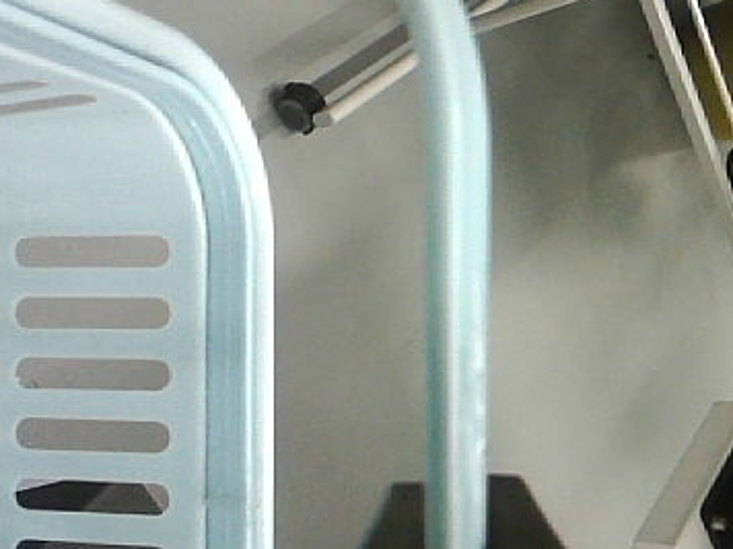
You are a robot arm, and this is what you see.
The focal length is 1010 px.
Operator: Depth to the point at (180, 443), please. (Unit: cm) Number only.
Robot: 27.5
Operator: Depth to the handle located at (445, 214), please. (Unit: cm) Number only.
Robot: 9.8
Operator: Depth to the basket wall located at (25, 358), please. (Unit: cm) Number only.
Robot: 28.8
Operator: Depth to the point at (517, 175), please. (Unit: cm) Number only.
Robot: 170.8
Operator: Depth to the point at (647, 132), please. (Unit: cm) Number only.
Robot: 202.7
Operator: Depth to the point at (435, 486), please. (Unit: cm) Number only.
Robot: 9.6
